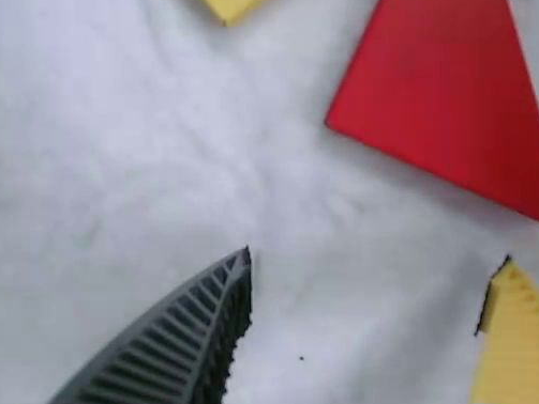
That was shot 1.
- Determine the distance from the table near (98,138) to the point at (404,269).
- Approximately 9.2 centimetres
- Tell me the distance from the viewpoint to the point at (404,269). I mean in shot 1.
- Approximately 13.5 centimetres
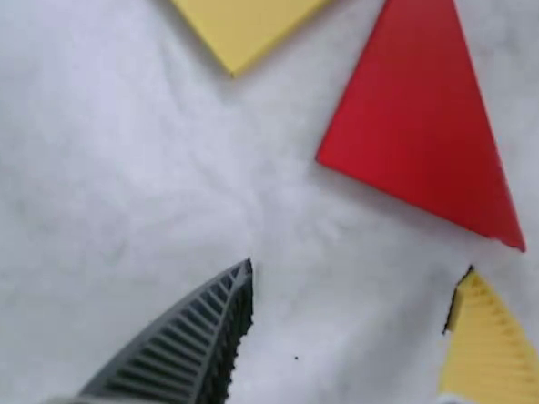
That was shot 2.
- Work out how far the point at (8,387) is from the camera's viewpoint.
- Approximately 15.2 centimetres
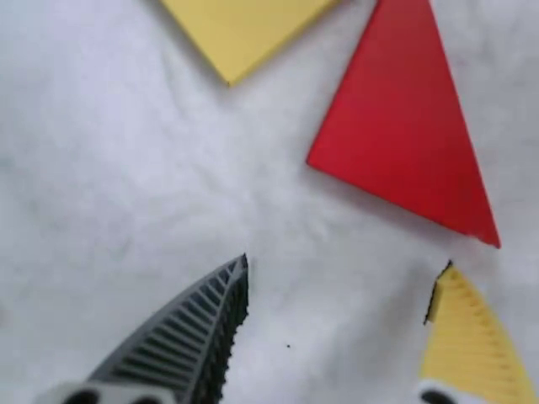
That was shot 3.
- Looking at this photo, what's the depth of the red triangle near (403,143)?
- Approximately 11.9 centimetres
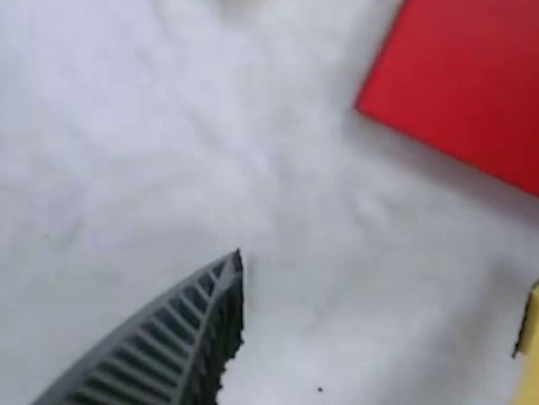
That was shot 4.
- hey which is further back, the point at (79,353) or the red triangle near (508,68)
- The point at (79,353)
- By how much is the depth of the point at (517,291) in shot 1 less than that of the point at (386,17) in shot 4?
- 2.0 centimetres
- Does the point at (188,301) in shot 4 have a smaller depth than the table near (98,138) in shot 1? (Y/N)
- Y
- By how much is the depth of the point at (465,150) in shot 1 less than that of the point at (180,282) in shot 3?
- 2.2 centimetres
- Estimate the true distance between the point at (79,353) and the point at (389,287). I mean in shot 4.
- Approximately 7.8 centimetres
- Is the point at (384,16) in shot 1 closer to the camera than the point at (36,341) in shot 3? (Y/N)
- Y
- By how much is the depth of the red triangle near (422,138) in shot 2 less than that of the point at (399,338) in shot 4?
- 2.2 centimetres
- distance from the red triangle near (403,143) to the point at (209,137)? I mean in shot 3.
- Approximately 6.3 centimetres
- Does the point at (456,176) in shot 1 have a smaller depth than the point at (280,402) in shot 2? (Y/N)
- Y
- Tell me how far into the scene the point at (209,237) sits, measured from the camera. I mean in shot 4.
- Approximately 13.7 centimetres
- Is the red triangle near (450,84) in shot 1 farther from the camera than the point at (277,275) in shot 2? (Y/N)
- N
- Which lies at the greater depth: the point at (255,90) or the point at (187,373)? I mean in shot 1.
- The point at (255,90)
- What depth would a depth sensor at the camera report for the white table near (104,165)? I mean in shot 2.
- Approximately 13.4 centimetres
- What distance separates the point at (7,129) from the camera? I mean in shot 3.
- Approximately 13.3 centimetres
